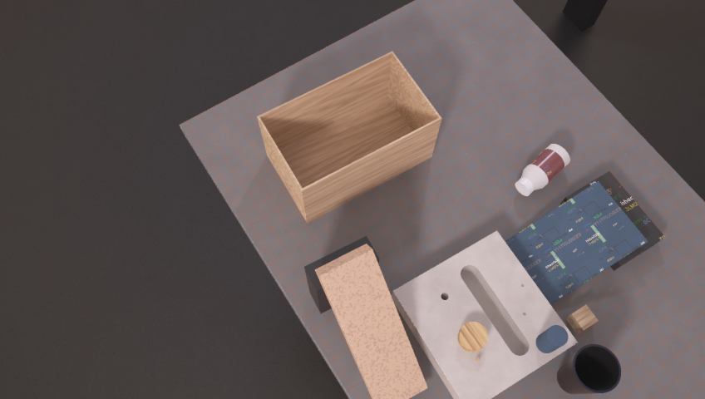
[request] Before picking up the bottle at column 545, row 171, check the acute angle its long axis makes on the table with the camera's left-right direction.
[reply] Roughly 43 degrees.
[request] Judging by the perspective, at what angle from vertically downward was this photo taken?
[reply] Roughly 23 degrees.
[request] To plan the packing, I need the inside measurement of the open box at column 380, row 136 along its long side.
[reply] Roughly 24.4 cm.
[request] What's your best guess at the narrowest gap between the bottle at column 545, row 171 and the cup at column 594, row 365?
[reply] Roughly 27.2 cm.
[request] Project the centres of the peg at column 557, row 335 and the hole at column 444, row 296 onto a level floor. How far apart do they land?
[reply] Roughly 16.3 cm.
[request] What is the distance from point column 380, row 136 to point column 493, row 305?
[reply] Roughly 35.3 cm.
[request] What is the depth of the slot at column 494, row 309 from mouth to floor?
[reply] Roughly 3.0 cm.
